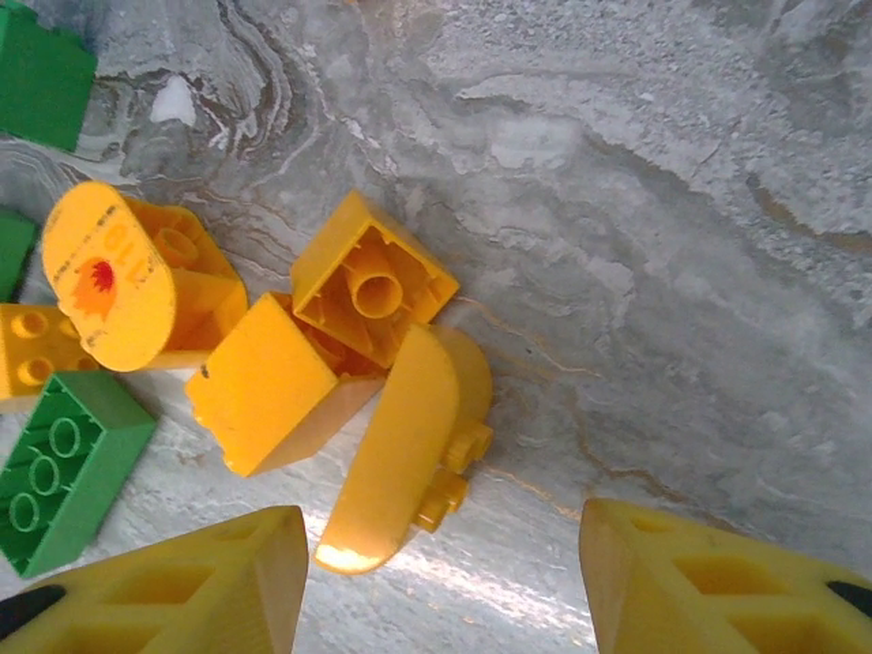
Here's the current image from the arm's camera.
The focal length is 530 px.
**Interpolating halfway from the green four-stud brick near [61, 470] toward the plain yellow block near [279, 397], is the new point to the left or right of where you started?**
Right.

**If the box drawn around the upturned yellow brick near [371, 279] is expanded until it covers the green four-stud brick near [61, 470] too, which vertical edge of the box stays where it was, the left or right one?**
Right.

